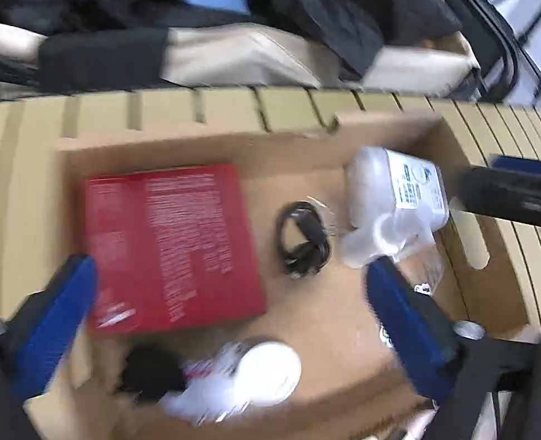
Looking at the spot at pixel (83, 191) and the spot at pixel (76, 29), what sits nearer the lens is the spot at pixel (83, 191).
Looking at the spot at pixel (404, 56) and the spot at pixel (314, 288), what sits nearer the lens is the spot at pixel (314, 288).
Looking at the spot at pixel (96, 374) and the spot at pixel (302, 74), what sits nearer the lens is the spot at pixel (96, 374).
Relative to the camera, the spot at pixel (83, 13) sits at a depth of 28.1 centimeters.
